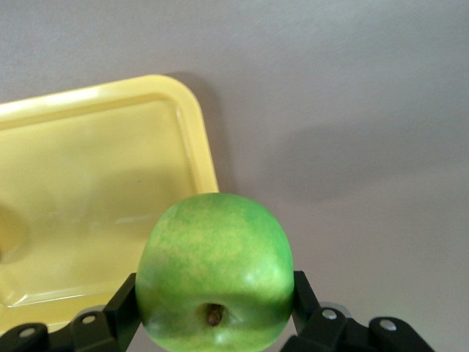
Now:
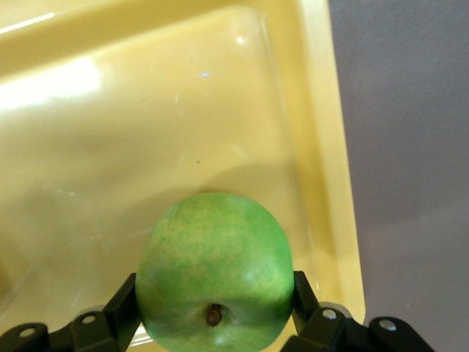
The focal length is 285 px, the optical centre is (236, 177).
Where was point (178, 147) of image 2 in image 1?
[128, 171]
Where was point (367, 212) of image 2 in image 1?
hidden
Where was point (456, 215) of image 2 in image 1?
[306, 228]
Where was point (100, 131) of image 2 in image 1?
[82, 158]
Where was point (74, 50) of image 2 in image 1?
[70, 115]
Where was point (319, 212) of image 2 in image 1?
hidden
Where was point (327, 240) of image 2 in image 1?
hidden
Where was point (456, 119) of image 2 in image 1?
[298, 170]
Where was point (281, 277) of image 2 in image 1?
moved
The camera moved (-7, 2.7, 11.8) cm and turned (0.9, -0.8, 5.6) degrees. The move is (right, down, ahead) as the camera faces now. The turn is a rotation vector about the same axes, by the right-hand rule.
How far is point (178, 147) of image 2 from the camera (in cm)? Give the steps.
In image 1: (128, 171)
Lens distortion: small
With the camera's turn undone = (128, 171) rotated by (-0.9, 0.8, -5.6) degrees = (133, 186)
Parallax in x = 133 - 178 = -45 px
Pixels from centre = 133 - 236 = -103 px
Depth = (focal length · move right - pixels from centre · move ahead) / parallax = (285 · (-7) - (-103) · 11.8) / (-45) = (-1995 - (-1215.4)) / (-45) = -779.6 / (-45) = 17.3 cm
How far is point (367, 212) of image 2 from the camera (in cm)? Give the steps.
In image 1: hidden, so can't triangulate
Depth by eye ≈ 19.9 cm
